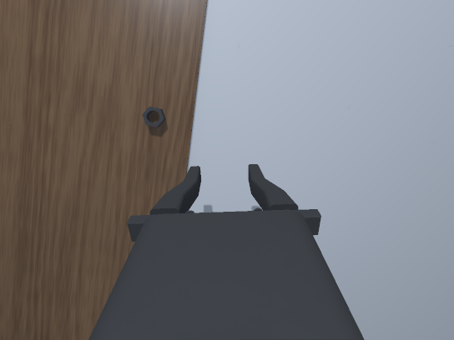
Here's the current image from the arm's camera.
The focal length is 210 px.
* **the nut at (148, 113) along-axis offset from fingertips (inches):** 1.5
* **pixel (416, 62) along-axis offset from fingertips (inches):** 3.1
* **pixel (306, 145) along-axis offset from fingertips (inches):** 1.9
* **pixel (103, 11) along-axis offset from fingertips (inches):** 2.8
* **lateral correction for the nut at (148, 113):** left
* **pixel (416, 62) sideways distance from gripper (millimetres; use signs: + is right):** 190
